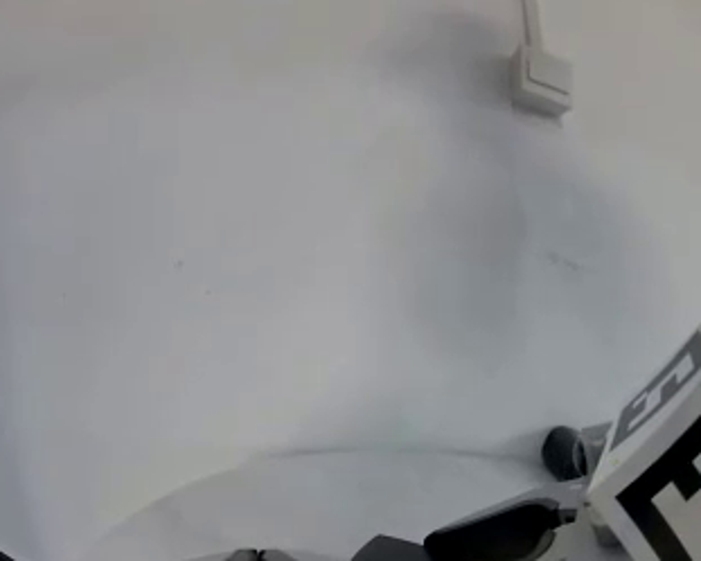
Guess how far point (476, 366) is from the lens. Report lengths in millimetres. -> 522mm
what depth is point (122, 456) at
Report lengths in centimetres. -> 47.7cm
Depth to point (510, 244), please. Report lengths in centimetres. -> 53.7cm
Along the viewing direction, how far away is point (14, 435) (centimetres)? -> 46.1cm
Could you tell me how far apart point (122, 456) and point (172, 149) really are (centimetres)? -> 56.9cm
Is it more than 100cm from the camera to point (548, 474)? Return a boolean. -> false
